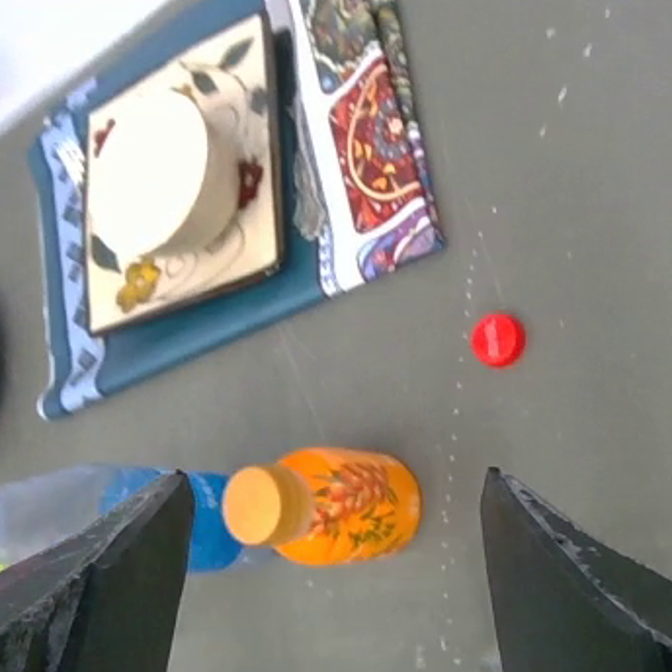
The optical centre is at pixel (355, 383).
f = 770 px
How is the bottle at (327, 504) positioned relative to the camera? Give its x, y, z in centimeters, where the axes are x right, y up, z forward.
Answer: [-1.4, -6.2, 38.9]
